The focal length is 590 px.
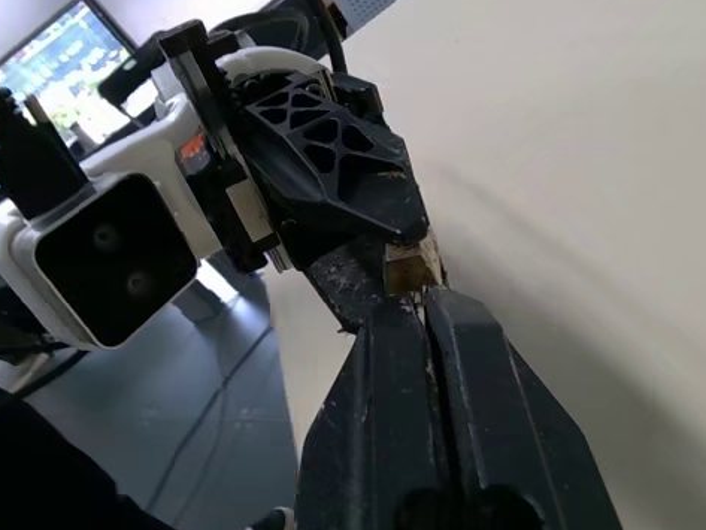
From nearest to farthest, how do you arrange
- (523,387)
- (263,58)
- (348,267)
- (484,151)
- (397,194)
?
(523,387) < (397,194) < (348,267) < (263,58) < (484,151)

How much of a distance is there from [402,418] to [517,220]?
241 millimetres

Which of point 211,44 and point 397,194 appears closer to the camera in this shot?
point 397,194

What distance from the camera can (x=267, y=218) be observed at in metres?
0.175

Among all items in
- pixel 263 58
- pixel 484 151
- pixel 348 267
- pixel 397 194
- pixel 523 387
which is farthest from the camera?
pixel 484 151

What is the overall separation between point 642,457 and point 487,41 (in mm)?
344

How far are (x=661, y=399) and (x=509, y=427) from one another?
0.506 ft

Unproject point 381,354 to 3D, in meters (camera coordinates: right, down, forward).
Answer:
(0.003, 0.011, 0.072)

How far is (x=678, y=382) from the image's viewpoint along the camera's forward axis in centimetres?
19.1

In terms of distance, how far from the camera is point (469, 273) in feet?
0.931

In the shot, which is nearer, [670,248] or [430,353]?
[430,353]

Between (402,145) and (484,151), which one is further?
(484,151)

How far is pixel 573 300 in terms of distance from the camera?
9.33 inches

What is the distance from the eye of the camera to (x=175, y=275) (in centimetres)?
18.0

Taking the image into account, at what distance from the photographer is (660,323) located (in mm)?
208

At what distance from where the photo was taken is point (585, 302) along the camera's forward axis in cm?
23.3

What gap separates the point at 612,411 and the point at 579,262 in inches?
2.84

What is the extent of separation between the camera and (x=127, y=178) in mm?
170

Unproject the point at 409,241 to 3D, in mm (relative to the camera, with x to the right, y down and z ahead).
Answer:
(10, -4, 106)

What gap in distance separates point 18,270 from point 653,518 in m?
0.192

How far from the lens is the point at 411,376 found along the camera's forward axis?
2.69 inches

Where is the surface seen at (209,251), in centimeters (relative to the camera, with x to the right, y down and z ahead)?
(-4.6, -0.4, 19.2)

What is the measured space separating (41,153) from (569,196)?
0.729ft
